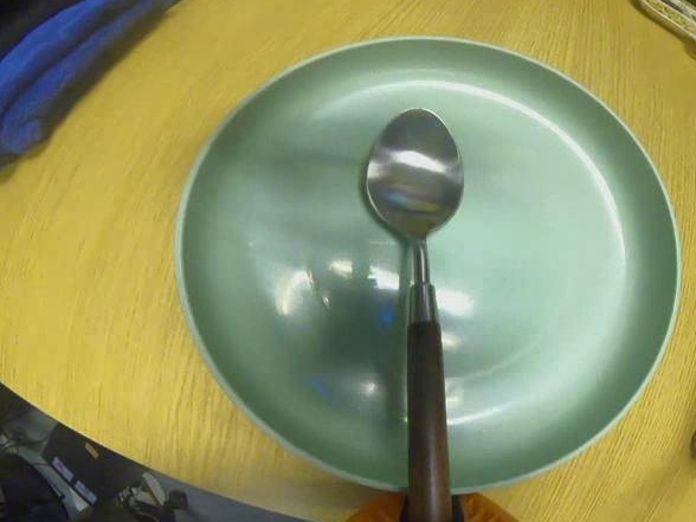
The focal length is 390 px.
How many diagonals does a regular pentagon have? A regular pentagon has five diagonals.
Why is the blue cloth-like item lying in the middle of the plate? It isn't on the plate; the blue item is off at the upper left of the view.
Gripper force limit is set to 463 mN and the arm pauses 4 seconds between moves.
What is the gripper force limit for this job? 463 mN
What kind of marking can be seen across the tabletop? The tabletop has fine, streaky wood-grain lines.
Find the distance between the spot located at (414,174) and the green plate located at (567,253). My estimate is 7.3 cm.
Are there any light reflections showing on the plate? Yes, several bright glares.
